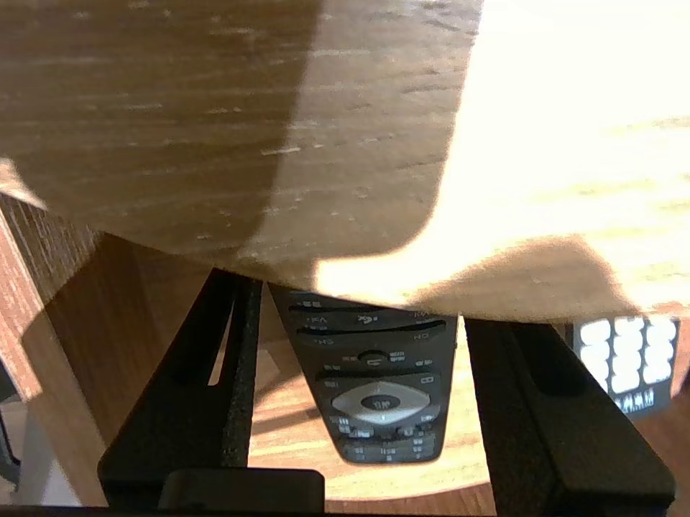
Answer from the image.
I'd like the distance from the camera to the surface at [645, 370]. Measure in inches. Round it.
about 8in
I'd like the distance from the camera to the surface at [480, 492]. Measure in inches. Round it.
about 10in
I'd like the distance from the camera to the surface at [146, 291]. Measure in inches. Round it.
about 6in
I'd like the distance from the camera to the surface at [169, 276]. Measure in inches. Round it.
about 6in
